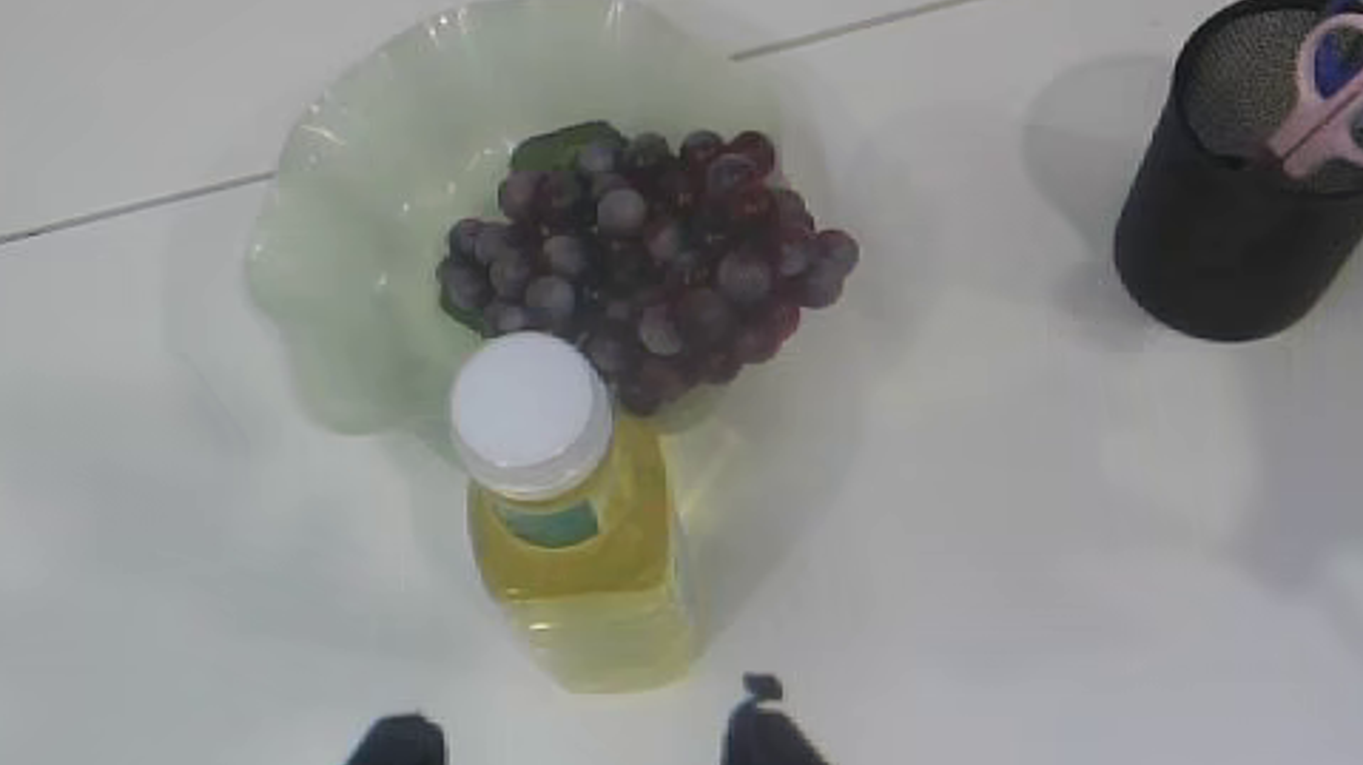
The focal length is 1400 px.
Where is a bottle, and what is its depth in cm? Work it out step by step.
Pixel: (573, 524)
Edge pixels: (470, 533), (671, 493)
Apparent span = sqrt((671 - 470)^2 + (533 - 493)^2) = 205 px
True span: about 6.1 cm
Depth = focal length * true span / apparent span = 1400 * 6.1 / 205 = 41.7 cm
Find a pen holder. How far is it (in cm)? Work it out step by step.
Pixel: (1230, 245)
Edge pixels: (1168, 100), (1356, 243)
Apparent span = sqrt((1356 - 1168)^2 + (243 - 100)^2) = 236 px
True span: about 8.4 cm
Depth = focal length * true span / apparent span = 1400 * 8.4 / 236 = 49.8 cm
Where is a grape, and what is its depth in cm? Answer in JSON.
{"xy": [624, 206], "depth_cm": 51.6}
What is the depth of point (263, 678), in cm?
55.5
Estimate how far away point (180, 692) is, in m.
0.559
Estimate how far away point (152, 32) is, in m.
0.696
